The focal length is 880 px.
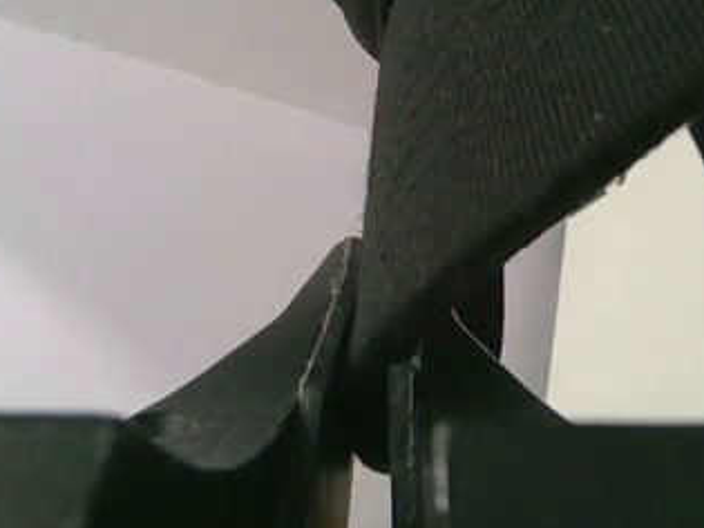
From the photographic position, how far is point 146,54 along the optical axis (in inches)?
33.36

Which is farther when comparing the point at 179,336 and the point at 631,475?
the point at 179,336

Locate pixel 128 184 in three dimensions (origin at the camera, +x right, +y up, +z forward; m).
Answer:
(-0.206, 0.076, 0.826)

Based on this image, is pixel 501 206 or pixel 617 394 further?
pixel 617 394

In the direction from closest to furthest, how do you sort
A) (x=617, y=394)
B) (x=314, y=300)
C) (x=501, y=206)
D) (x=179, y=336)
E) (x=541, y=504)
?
(x=541, y=504)
(x=501, y=206)
(x=314, y=300)
(x=617, y=394)
(x=179, y=336)

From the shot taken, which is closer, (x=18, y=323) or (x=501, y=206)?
(x=501, y=206)

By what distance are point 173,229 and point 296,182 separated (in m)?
0.127

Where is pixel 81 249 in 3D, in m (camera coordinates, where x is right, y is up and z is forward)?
(-0.240, 0.015, 0.801)

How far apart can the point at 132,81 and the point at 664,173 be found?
50.4cm

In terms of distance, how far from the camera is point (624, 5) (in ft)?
0.250

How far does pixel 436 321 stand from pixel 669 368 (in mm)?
576

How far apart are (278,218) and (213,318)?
0.375 ft

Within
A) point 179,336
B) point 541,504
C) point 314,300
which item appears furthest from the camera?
point 179,336

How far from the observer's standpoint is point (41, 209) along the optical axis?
80.2cm

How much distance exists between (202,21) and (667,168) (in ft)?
1.387

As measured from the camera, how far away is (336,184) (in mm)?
875

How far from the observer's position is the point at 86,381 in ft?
2.544

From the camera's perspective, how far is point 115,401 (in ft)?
2.547

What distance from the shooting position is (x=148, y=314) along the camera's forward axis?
801 mm

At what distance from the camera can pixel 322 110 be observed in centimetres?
88.0

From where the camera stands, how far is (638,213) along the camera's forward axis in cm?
72.6

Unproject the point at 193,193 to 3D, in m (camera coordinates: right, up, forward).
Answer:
(-0.149, 0.068, 0.837)

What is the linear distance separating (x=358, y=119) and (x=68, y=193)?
28.4cm
